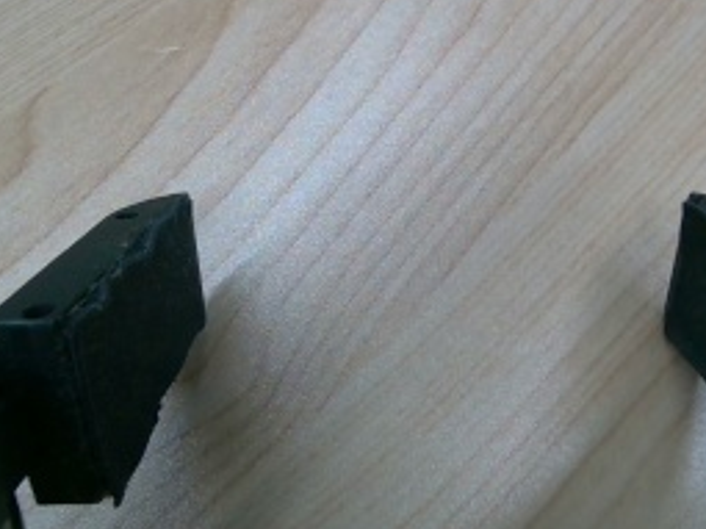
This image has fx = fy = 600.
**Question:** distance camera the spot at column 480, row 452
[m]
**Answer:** 0.09

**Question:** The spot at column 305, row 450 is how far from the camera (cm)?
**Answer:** 10

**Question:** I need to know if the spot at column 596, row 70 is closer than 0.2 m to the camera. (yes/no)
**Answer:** yes

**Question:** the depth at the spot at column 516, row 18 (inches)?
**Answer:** 5

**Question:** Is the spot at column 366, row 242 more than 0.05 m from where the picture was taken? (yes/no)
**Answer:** yes

